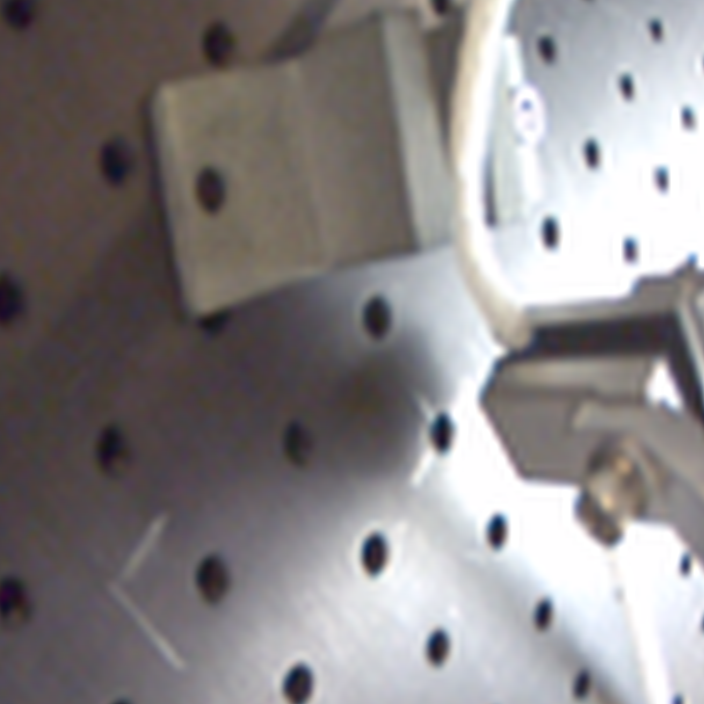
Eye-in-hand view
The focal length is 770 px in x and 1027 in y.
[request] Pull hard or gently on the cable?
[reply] Gently
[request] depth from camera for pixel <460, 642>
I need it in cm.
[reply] 16.1 cm
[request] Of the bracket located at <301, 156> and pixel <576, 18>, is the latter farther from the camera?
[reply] yes
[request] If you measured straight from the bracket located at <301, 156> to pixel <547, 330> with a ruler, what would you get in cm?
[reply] 4.9 cm
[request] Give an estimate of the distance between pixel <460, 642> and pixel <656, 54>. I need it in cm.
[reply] 14.1 cm
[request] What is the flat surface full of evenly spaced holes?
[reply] It is a perforated metal plate, like an optical breadboard.
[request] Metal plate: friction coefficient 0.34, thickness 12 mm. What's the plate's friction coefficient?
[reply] It is 0.34.
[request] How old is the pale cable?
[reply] Can't tell from the photo.
